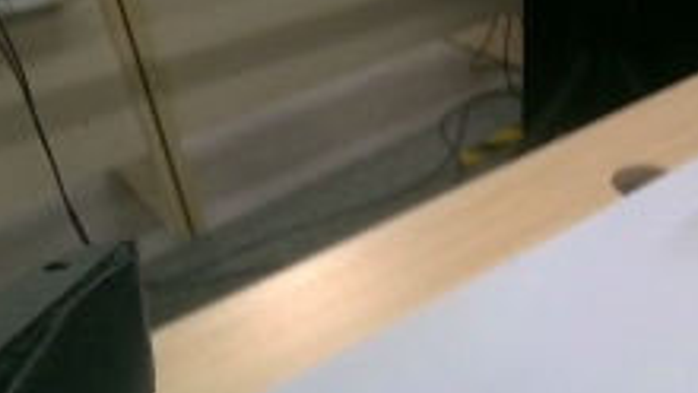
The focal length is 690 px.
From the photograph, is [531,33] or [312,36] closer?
[531,33]

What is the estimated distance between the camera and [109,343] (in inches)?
3.27

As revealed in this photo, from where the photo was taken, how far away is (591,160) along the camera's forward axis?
20.28 inches

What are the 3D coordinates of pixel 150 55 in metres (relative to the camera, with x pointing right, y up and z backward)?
(-0.382, 0.274, -1.384)

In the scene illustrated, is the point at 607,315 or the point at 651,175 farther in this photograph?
the point at 651,175

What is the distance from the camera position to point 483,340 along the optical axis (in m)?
0.350

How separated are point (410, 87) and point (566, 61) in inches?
29.73

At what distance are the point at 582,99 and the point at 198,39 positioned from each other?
80.1cm

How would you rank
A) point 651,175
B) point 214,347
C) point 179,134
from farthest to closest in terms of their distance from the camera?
point 179,134
point 651,175
point 214,347

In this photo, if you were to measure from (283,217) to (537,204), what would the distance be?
1239 mm

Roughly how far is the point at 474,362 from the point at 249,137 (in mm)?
1664

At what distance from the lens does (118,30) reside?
1.331 meters

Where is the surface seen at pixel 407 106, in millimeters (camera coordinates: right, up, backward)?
(178, 267, -2046)

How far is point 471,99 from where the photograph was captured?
2.049m

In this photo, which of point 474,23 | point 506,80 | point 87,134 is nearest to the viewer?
point 87,134

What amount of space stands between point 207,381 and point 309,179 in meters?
1.430

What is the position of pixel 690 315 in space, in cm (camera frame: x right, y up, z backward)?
(18.0, -6.3, -34.6)

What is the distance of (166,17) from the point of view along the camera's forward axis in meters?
1.375

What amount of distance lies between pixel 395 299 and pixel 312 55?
1.239 m

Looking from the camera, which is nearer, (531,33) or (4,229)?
(531,33)

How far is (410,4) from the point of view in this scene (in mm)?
1677

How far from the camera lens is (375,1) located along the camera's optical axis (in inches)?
63.54

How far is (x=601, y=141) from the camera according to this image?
537 millimetres
